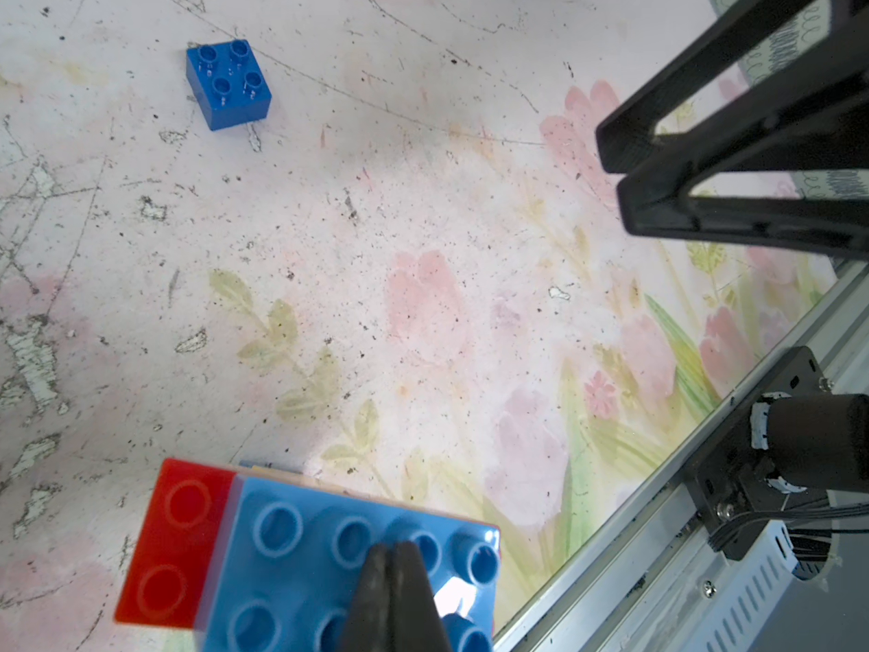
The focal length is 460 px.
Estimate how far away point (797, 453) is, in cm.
32.1
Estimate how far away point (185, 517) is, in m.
0.104
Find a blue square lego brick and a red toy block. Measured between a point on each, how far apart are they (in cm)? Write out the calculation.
Blue square lego brick: at (225, 75), depth ≈ 22.9 cm
Red toy block: at (184, 513), depth ≈ 10.5 cm
Difference across the image ≈ 15.6 cm
Depth difference = 22.9 − 10.5 = 12.4 cm
Distance = √(difference across the image² + depth difference²) = √(15.6² + 12.4²) = 19.9 cm
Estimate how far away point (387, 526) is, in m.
0.100
